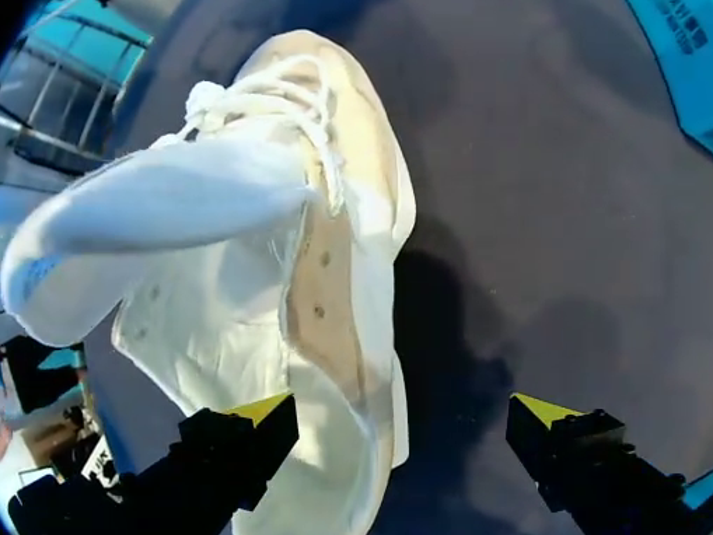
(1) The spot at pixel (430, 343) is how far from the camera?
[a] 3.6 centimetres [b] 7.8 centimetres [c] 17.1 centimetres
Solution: c
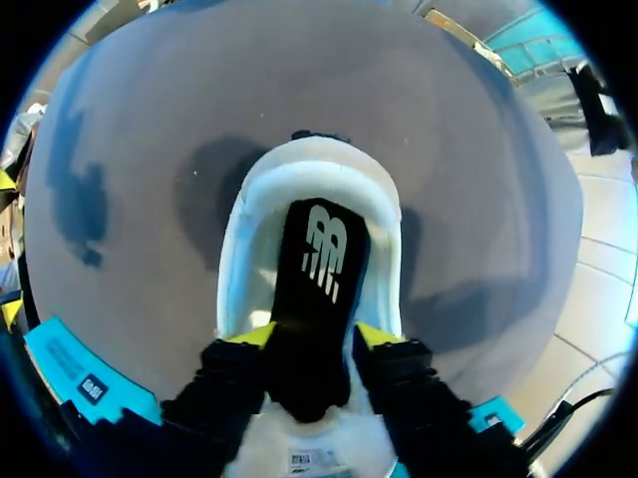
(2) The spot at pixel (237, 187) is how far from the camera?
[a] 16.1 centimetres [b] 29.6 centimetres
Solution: a
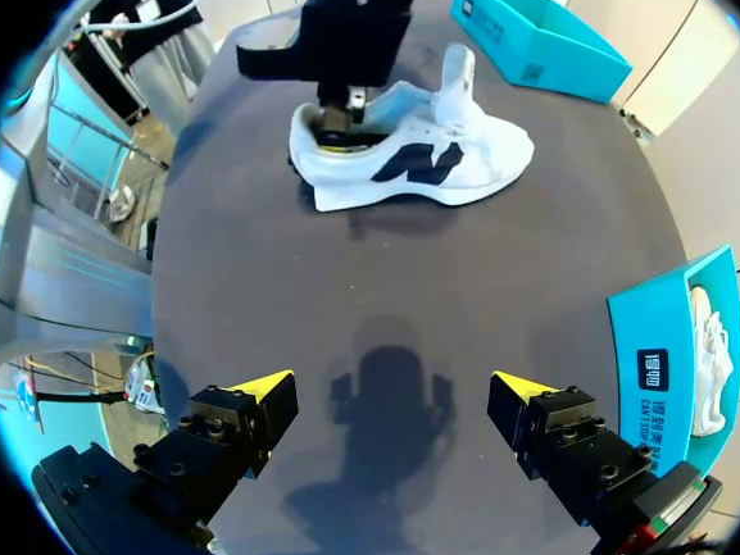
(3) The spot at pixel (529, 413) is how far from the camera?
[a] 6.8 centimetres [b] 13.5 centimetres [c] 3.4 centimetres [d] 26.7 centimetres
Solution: a
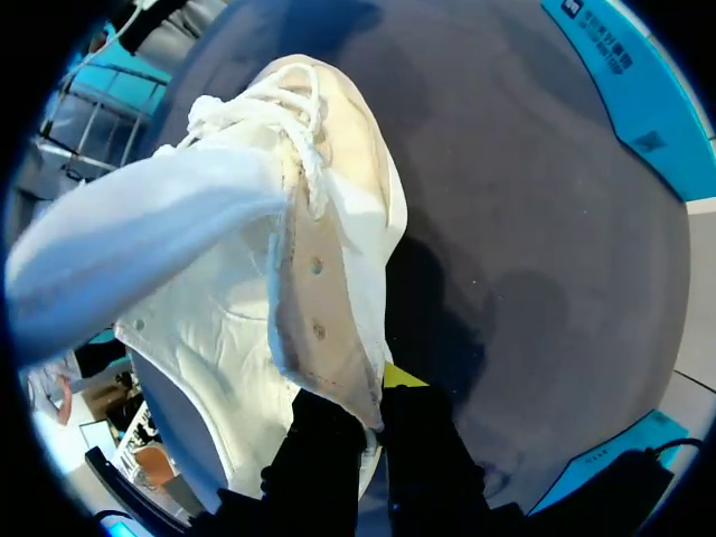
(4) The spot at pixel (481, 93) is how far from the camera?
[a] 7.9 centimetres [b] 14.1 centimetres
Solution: b
